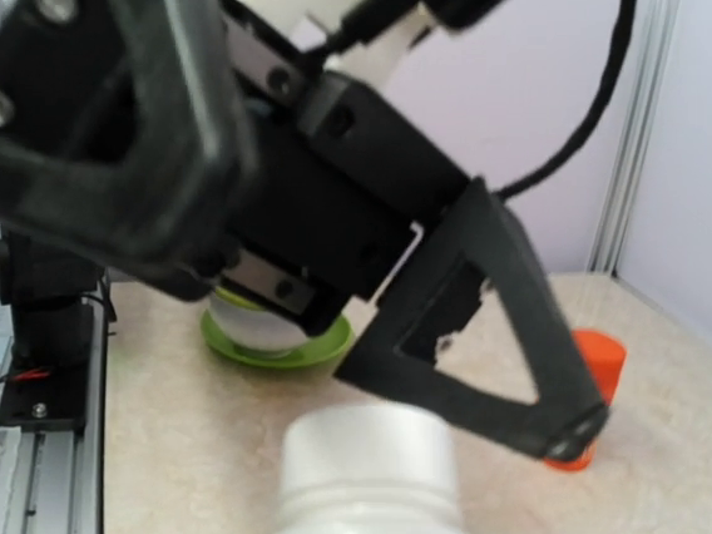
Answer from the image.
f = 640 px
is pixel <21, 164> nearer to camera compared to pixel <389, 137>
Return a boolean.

True

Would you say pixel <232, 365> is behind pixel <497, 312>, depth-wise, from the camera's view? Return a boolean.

False

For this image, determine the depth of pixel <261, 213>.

16.5 centimetres

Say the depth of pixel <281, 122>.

16.0 centimetres

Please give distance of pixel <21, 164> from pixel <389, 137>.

9.5 centimetres

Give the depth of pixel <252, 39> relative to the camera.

14.7 centimetres

